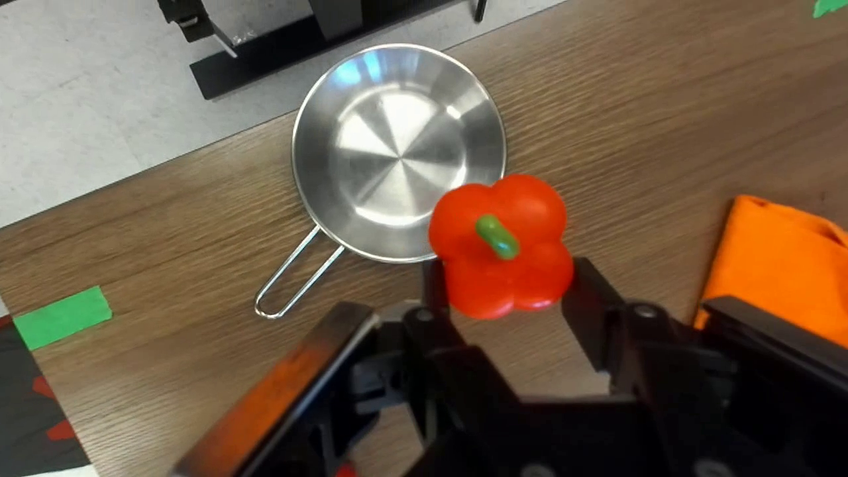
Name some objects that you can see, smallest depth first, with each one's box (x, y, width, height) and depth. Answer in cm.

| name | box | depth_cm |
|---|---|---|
| stainless steel pan | [254, 44, 252, 275] | 32.3 |
| green tape | [13, 286, 99, 64] | 32.6 |
| orange cloth | [703, 196, 145, 152] | 35.0 |

